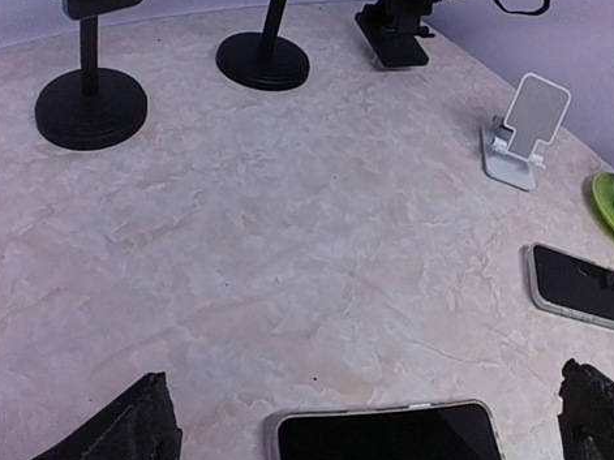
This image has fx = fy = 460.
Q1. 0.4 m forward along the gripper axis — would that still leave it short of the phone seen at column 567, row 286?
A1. No

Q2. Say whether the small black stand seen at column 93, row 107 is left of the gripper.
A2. Yes

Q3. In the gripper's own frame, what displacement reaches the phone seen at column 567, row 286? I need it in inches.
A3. 7.6 in right, 7.3 in down, 9.7 in forward

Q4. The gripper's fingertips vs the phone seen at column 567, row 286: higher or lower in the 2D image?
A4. Lower

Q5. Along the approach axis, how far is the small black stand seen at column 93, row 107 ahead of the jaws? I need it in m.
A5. 0.291 m

